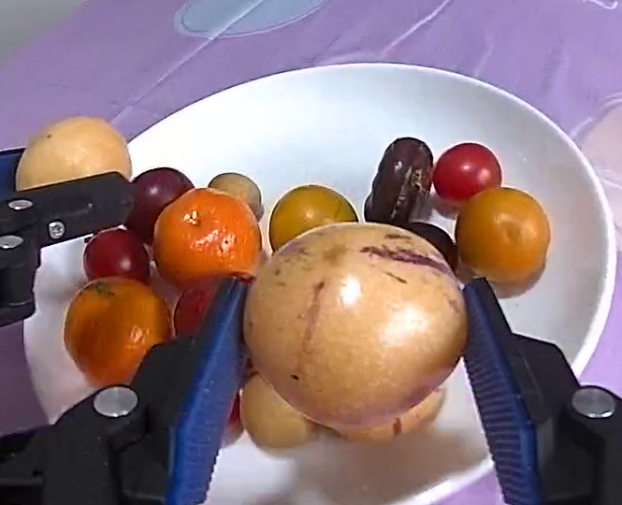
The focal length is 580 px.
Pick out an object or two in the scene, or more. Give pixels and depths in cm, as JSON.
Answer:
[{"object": "yellow purple-streaked melon", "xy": [355, 324], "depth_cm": 10.0}]

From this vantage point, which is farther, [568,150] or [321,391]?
[568,150]

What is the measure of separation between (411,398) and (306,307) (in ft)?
0.088

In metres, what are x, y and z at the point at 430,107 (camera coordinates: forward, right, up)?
(0.298, 0.064, 0.078)

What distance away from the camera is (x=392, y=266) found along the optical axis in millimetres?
104

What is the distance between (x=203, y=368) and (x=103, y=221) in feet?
0.348

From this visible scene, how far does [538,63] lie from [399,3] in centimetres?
15.4

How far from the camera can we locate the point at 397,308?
0.100m

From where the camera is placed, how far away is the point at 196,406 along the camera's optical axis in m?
0.083

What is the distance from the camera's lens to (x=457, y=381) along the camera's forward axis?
0.207 m

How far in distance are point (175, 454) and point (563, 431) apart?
53 mm

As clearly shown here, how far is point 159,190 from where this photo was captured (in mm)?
266

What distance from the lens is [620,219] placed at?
0.821 feet

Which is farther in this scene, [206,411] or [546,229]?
[546,229]

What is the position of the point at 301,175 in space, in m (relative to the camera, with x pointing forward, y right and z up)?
(0.310, -0.005, 0.042)

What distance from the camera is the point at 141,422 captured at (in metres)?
0.078

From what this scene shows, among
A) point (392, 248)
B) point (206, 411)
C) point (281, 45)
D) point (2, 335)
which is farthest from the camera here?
point (281, 45)

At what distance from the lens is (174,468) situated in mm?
72
